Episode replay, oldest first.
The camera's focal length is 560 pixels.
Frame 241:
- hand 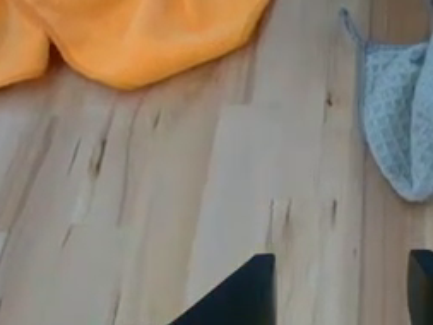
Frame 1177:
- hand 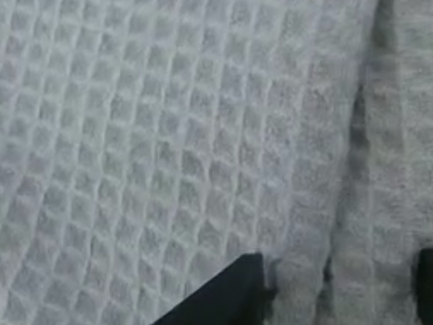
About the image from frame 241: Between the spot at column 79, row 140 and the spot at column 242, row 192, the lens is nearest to the spot at column 242, row 192.
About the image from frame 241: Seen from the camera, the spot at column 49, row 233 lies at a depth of 37 cm.
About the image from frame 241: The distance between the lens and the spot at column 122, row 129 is 39 cm.
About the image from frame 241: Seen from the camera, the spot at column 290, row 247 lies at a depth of 30 cm.
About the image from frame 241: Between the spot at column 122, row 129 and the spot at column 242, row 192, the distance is 11 cm.
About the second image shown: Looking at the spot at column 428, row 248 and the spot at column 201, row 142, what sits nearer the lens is the spot at column 428, row 248.
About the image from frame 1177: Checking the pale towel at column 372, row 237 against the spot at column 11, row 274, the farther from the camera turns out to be the spot at column 11, row 274.
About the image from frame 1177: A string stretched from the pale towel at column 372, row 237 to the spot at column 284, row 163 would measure 2 cm.
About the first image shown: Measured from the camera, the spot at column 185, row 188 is 35 cm away.
